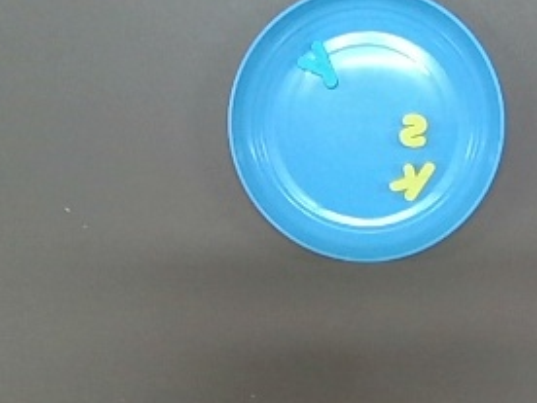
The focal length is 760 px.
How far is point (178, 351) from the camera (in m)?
0.589
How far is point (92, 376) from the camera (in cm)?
59.0
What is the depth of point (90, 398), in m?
0.593
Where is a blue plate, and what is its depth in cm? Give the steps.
Location: (366, 100)
Edge pixels: (228, 123), (502, 123)
Size in the image = 502 - 228 = 274 px
Real size: about 19.7 cm
Distance = focal length * real size / size in the image = 760 * 19.7 / 274 = 54.6 cm
